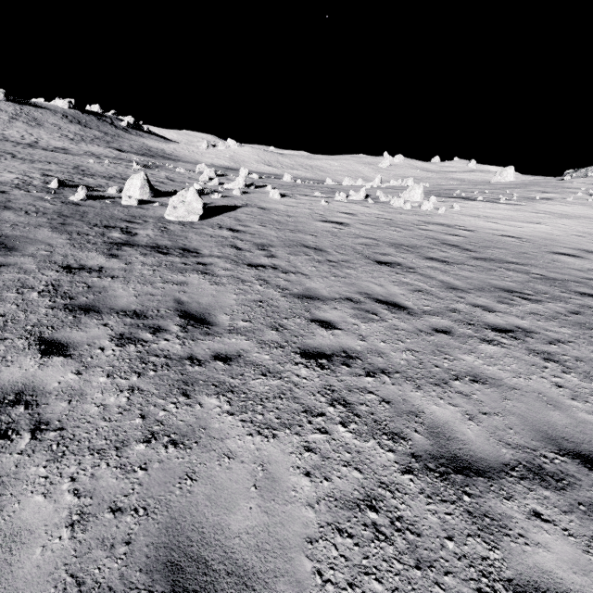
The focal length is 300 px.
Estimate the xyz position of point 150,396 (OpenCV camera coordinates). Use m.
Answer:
(-1.72, 1.17, 3.49)

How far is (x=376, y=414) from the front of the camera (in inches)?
142

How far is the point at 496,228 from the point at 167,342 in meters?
17.6

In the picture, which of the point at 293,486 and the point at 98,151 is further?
the point at 98,151

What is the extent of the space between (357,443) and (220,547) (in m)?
1.59

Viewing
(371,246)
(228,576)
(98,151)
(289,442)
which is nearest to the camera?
(228,576)

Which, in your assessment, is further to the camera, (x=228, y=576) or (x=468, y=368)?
(x=468, y=368)

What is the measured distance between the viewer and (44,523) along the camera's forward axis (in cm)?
223

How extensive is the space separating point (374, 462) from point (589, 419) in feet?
10.5

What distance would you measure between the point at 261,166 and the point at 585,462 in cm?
8046

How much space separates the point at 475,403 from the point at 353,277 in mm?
4532

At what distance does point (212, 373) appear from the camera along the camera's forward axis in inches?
156

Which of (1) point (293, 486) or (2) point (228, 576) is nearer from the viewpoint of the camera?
(2) point (228, 576)

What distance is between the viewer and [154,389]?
3.59m

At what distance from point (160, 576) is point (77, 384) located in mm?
2389

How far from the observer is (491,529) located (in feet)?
8.36

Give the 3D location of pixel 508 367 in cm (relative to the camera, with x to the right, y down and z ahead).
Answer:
(344, 115, 482)

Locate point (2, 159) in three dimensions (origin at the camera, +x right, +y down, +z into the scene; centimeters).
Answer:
(-2318, -1077, 2336)

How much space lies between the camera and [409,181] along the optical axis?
37.6 meters

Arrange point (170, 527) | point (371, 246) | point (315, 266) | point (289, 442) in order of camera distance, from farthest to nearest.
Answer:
point (371, 246)
point (315, 266)
point (289, 442)
point (170, 527)

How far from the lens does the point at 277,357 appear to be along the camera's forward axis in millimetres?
4441

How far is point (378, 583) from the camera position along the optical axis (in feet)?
7.00

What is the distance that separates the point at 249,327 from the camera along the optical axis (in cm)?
513
